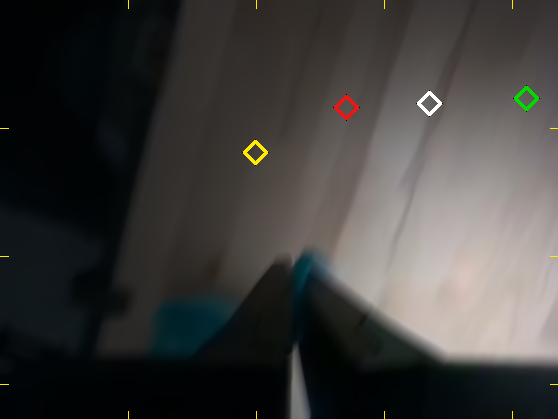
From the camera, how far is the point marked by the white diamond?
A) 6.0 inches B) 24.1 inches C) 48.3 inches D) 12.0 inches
D

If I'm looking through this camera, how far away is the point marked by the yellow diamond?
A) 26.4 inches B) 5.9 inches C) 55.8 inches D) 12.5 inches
D

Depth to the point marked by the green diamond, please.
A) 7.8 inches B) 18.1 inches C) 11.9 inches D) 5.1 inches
C

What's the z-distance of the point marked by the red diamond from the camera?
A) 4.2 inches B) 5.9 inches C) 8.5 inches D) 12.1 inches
D

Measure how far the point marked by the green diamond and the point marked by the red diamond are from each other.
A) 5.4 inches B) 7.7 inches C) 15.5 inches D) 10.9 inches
A

